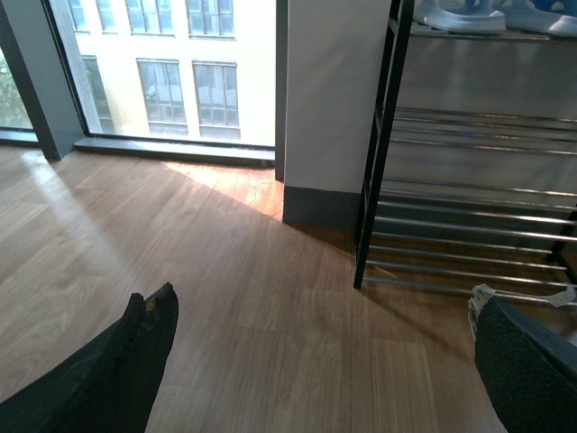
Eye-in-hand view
Where in the image do you see any blue sandals, and how far from the camera (in mm)? (Use "can't see it" if it's out of view.)
(x=469, y=13), 519 mm
dist pixel (x=249, y=134) to pixel (x=55, y=255) in mm? Roughly is fine. Reply in plain English.
It's about 811 mm.
